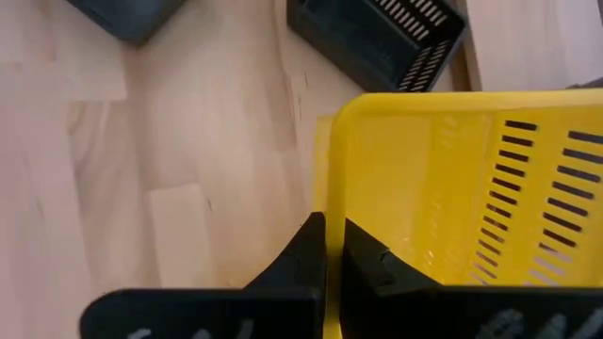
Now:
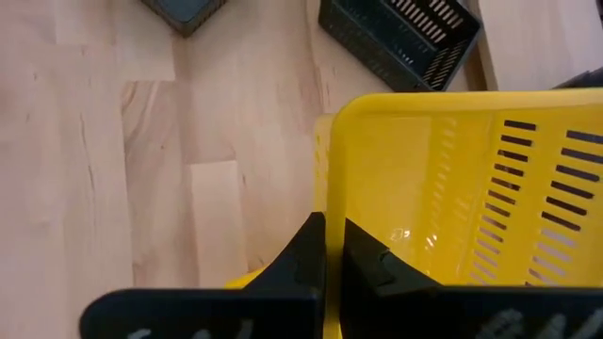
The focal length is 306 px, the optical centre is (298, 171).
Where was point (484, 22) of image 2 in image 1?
[470, 20]
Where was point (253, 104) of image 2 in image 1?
[217, 120]
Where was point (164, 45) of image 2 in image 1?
[113, 58]
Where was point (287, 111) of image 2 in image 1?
[255, 126]
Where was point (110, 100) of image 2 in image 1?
[55, 124]
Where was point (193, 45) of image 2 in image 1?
[147, 55]
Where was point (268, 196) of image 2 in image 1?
[237, 219]
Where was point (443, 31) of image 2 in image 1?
[426, 28]
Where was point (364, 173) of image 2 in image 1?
hidden
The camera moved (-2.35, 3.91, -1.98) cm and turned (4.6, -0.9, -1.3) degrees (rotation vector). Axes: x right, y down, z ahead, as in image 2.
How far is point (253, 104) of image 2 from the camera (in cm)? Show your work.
Same point in image 1: (217, 120)
Lens distortion: small
Without the rotation = (217, 120) rotated by (-4.6, 0.9, 1.3) degrees = (224, 143)
Disparity in y = 143 - 104 = 39 px
Pixels from centre = 143 - 171 = -28 px
Depth = (focal length * move down - pixels from centre * move ahead) / disparity = (306 * 3.91 - (-28) * (-1.98)) / 39 = (1196.46 - 55.44) / 39 = 1141.02 / 39 = 29.3 cm
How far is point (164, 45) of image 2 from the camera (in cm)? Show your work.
Same point in image 1: (113, 58)
Lens distortion: small
Without the rotation = (113, 58) rotated by (-4.6, 0.9, 1.3) degrees = (126, 82)
Disparity in x = 126 - 164 = -38 px
Pixels from centre = 126 - 298 = -172 px
Depth = (focal length * move right - pixels from centre * move ahead) / disparity = (306 * (-2.35) - (-172) * (-1.98)) / (-38) = (-719.1 - 340.56) / (-38) = -1059.66 / (-38) = 27.9 cm
